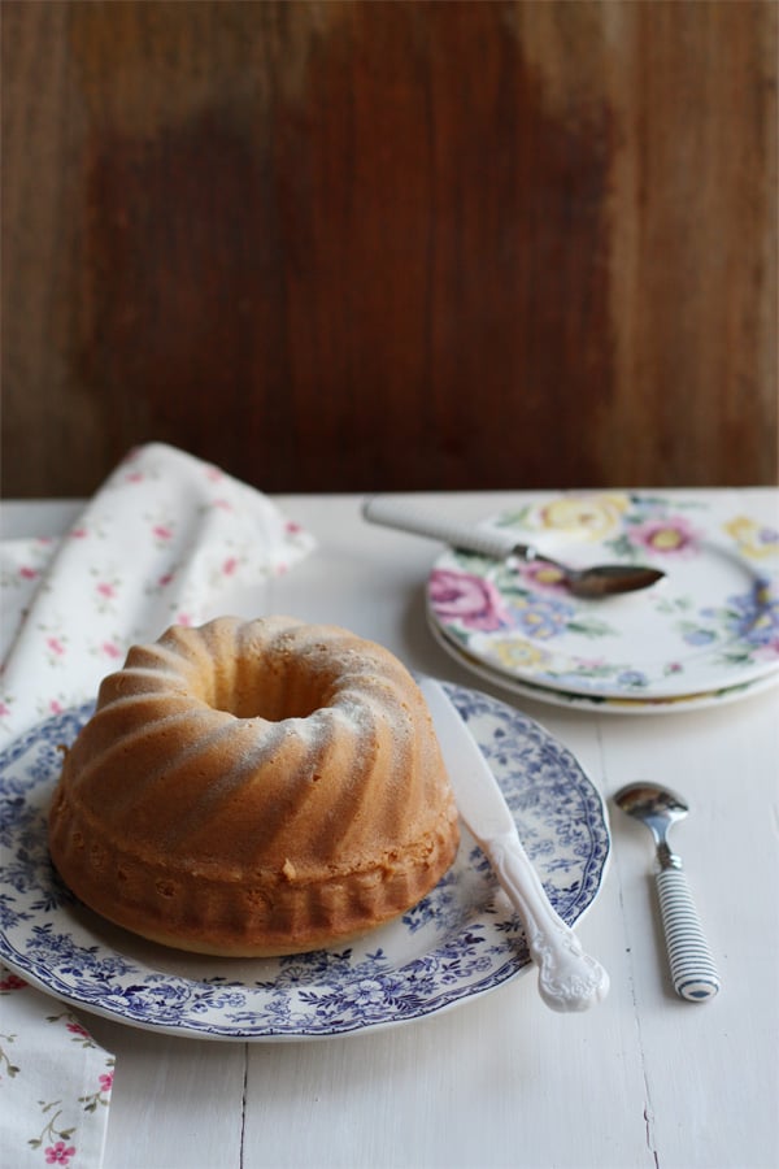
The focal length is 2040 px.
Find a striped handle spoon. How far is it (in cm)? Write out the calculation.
Location: (674, 892)
Edges: (645, 783), (700, 1002)
Apparent size = √((700 - 645)² + (1002 - 783)²) = 226 px
Actual size ≈ 9.6 cm
Distance from the camera = focal length × actual size / apparent size = 2040 × 9.6 / 226 = 86.7 cm
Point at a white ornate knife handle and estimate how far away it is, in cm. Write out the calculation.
Location: (547, 933)
Edges: (496, 837), (587, 1007)
Apparent size = √((587 - 496)² + (1007 - 837)²) = 193 px
Actual size ≈ 7.6 cm
Distance from the camera = focal length × actual size / apparent size = 2040 × 7.6 / 193 = 80.3 cm
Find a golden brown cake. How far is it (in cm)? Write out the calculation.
Location: (256, 789)
Edges: (49, 812), (443, 769)
Apparent size = √((443 - 49)² + (812 - 769)²) = 396 px
Actual size ≈ 16.4 cm
Distance from the camera = focal length × actual size / apparent size = 2040 × 16.4 / 396 = 84.5 cm
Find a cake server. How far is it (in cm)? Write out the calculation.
Location: (513, 863)
Edges: (422, 678), (586, 1008)
Apparent size = √((586 - 422)² + (1008 - 678)²) = 369 px
Actual size ≈ 15.3 cm
Distance from the camera = focal length × actual size / apparent size = 2040 × 15.3 / 369 = 84.6 cm
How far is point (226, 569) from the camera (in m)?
1.187
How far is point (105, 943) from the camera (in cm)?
84.2
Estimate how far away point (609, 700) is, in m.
1.025
